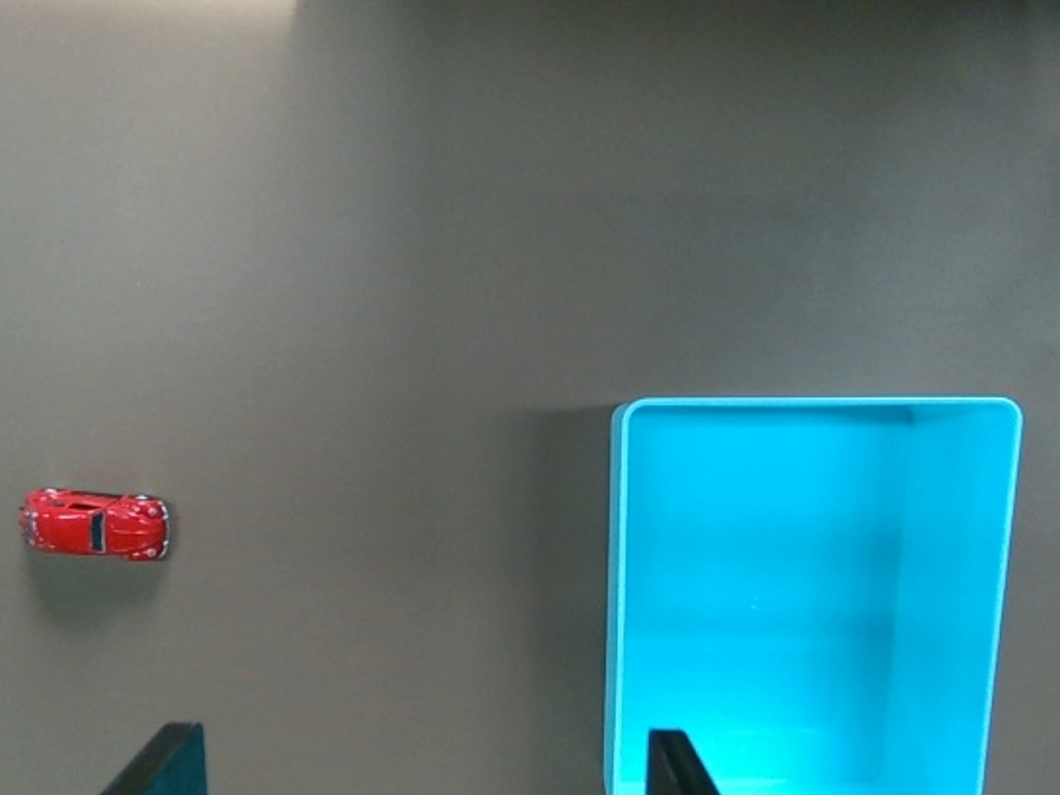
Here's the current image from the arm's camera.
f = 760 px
**Question:** The red beetle toy never gets reached by a sideways scan starting at the image centre if the scan goes which way, left or right?
**Answer:** right

**Question:** To slide the red beetle toy to the nearest side edge of the photo, which way should it move, left or right?
**Answer:** left

